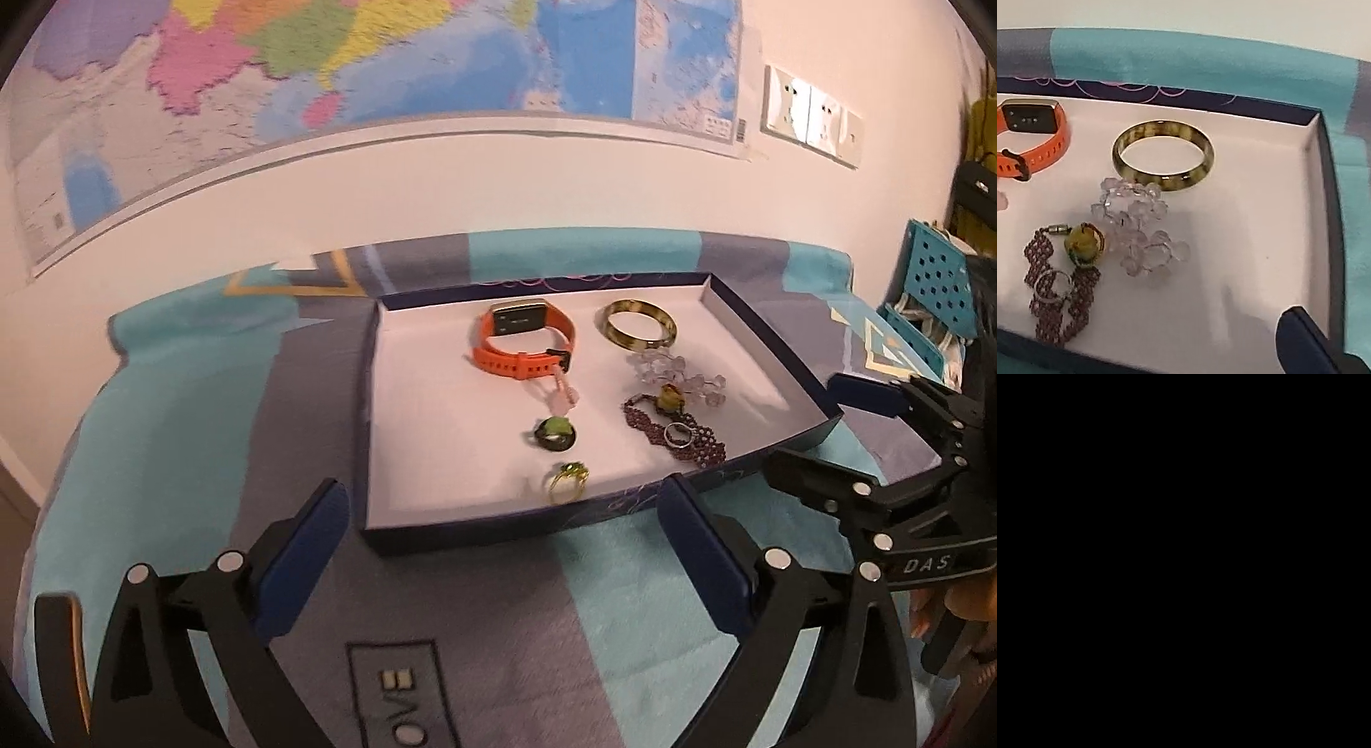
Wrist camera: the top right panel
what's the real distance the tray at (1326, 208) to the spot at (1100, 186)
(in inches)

~4.9 inches

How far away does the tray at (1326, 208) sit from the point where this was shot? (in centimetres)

~20.2 centimetres

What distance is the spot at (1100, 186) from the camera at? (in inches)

~9.0 inches

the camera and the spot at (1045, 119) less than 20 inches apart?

yep

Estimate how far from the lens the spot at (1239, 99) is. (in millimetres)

~257 millimetres

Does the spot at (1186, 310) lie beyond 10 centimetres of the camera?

yep

